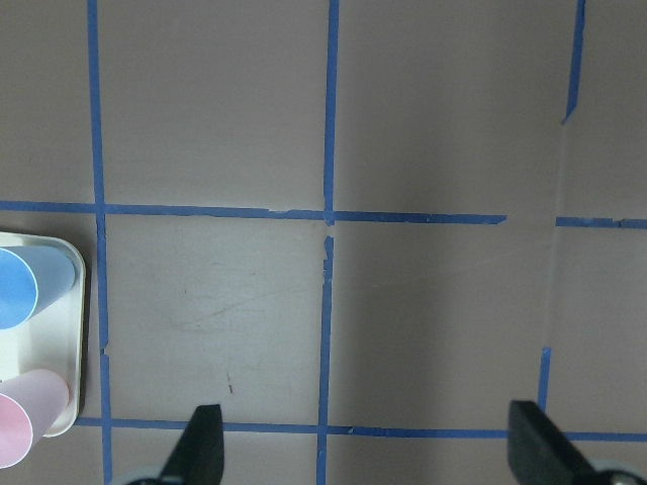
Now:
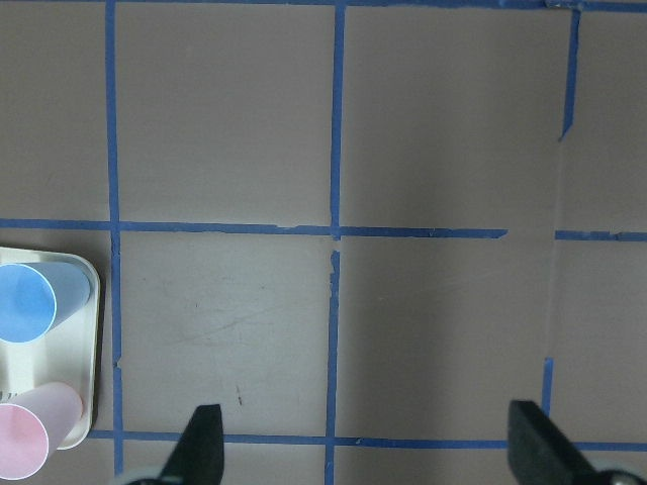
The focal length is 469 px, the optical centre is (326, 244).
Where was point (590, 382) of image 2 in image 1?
[588, 372]
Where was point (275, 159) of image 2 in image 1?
[267, 140]
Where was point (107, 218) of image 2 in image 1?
[92, 201]
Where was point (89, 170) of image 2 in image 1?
[72, 150]
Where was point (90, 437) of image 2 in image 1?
[77, 424]
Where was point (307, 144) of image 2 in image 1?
[300, 125]
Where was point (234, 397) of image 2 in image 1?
[224, 385]
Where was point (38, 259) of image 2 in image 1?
[21, 242]
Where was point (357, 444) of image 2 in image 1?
[349, 432]
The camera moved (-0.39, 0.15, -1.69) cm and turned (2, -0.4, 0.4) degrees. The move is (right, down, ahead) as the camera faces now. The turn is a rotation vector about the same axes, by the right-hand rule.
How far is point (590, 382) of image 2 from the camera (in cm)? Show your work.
Match in image 1: (588, 372)
Lens distortion: small
Without the rotation = (588, 372) rotated by (-2, 0.4, -0.4) degrees = (596, 388)
Disparity in x = 596 - 590 = 6 px, too small to triangulate
Depth ~ 52.4 cm
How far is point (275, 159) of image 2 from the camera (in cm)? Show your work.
Match in image 1: (267, 140)
Lens distortion: small
Without the rotation = (267, 140) rotated by (-2, 0.4, -0.4) degrees = (270, 158)
Disparity in x = 270 - 275 = -5 px, too small to triangulate
Depth ~ 50.3 cm
